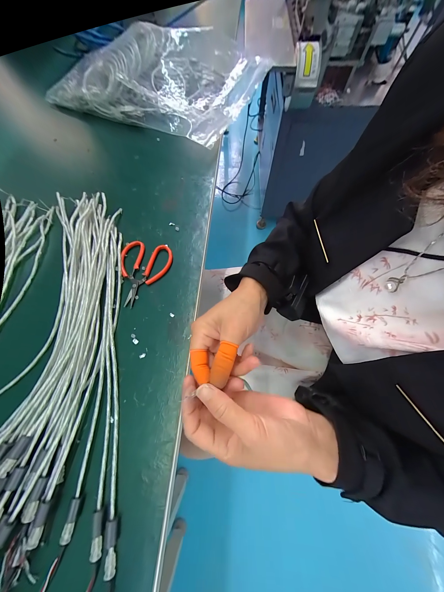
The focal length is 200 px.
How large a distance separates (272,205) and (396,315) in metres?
1.093

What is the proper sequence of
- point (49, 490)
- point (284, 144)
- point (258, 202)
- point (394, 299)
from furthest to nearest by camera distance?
point (258, 202)
point (284, 144)
point (49, 490)
point (394, 299)

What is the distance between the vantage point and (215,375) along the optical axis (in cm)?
19.3

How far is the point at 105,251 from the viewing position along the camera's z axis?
1.074ft

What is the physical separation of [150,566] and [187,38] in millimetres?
907

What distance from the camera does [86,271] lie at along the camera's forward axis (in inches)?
12.10

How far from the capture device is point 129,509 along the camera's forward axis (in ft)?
0.725

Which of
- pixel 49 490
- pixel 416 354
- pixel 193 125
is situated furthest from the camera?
pixel 193 125

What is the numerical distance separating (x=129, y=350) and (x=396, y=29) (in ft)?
3.580

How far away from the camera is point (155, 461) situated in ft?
0.770

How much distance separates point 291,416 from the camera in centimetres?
19.4

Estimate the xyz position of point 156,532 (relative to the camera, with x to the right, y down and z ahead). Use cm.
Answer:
(-7.0, 25.3, 21.4)

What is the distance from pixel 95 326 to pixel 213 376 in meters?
0.197

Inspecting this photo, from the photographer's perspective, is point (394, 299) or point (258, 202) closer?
point (394, 299)

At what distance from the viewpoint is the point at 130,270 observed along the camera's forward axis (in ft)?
1.065

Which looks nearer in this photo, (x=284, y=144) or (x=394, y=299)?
(x=394, y=299)

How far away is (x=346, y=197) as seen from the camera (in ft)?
0.702

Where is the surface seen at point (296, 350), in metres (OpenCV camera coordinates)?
(0.144, 0.105, 0.384)

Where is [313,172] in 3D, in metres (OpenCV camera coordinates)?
(0.429, -0.578, 0.935)

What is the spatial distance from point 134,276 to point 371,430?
368 millimetres

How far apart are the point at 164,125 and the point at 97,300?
388mm

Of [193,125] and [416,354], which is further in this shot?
[193,125]

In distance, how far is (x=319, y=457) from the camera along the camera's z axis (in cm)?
17.0
